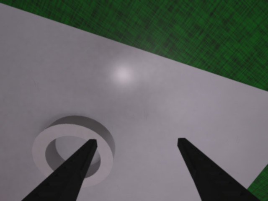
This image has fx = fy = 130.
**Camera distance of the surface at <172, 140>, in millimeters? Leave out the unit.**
194

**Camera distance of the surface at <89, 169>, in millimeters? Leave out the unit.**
201

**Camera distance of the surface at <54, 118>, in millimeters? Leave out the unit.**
181

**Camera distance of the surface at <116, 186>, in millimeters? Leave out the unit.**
225

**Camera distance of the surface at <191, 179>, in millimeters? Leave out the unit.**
221

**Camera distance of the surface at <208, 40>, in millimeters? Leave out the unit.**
150

